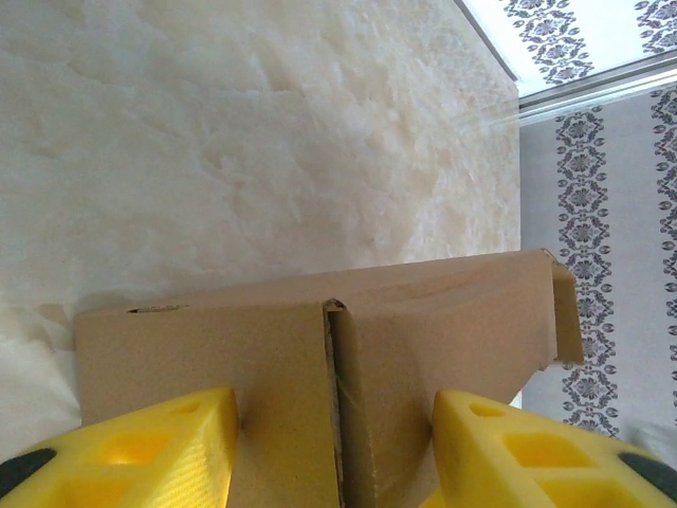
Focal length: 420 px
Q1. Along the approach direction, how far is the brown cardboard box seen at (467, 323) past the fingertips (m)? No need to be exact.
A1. About 0.03 m.

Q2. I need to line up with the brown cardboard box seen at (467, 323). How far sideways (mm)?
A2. 38 mm right.

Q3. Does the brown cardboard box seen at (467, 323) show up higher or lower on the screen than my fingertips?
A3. Higher.

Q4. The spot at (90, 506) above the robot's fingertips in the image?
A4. No.

